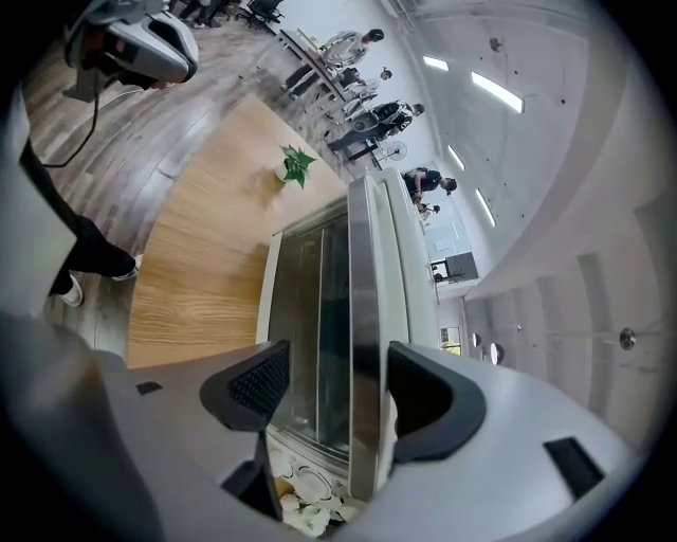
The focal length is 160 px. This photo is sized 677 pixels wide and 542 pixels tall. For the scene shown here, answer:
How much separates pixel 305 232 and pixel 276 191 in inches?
9.68

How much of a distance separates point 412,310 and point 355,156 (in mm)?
4087

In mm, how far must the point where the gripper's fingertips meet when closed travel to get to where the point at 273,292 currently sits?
120

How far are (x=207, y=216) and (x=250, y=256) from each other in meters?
0.103

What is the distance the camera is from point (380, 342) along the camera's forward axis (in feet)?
0.282

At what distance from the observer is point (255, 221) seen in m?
0.296

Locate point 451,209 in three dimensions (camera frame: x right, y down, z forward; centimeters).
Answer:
(355.8, -184.6, 435.3)

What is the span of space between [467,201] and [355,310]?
19.918 feet

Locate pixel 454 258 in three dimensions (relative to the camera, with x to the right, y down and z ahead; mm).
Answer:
(3318, -232, 4061)

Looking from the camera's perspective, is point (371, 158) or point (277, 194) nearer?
point (277, 194)

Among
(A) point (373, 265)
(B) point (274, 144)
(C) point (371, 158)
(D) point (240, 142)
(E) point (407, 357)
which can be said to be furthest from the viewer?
(C) point (371, 158)

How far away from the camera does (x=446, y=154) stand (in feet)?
13.895

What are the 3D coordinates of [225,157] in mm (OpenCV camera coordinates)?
(-233, -225, 249)

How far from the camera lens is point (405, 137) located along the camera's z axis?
4179 millimetres

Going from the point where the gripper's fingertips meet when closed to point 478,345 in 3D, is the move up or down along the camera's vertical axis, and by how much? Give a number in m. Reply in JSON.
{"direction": "down", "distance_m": 2.386}

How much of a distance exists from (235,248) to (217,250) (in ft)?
0.108

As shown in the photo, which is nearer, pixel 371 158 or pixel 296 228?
pixel 296 228

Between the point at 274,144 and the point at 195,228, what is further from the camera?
the point at 274,144

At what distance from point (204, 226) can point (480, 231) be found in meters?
5.674

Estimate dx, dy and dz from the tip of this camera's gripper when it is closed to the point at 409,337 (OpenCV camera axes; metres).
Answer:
(0.062, 0.003, 0.008)

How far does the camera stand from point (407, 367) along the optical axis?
68mm

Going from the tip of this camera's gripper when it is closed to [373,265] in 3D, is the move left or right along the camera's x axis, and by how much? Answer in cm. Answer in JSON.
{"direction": "right", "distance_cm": 2.9}

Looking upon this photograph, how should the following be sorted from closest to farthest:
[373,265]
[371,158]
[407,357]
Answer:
[407,357] < [373,265] < [371,158]

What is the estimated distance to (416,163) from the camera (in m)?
4.832

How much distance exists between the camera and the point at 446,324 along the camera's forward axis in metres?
4.468

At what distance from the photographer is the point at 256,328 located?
10.02 inches

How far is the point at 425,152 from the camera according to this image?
14.803 feet
